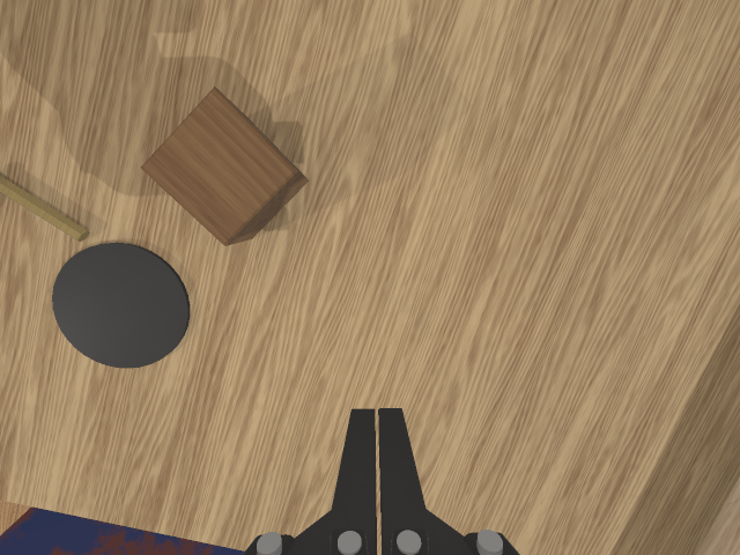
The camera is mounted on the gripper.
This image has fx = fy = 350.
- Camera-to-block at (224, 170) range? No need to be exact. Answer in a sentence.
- The distance between the camera and the block at (224, 170) comes out to 0.19 m.
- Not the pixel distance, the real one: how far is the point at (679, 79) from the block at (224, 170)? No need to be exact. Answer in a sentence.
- The block at (224, 170) lies at a distance from the point at (679, 79) of about 0.32 m.
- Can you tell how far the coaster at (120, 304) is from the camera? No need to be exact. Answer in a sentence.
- Along the camera's viewing axis, the coaster at (120, 304) is 0.25 m out.
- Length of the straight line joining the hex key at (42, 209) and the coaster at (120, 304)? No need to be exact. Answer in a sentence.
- Taking depth into account, the hex key at (42, 209) and the coaster at (120, 304) are 0.08 m apart.
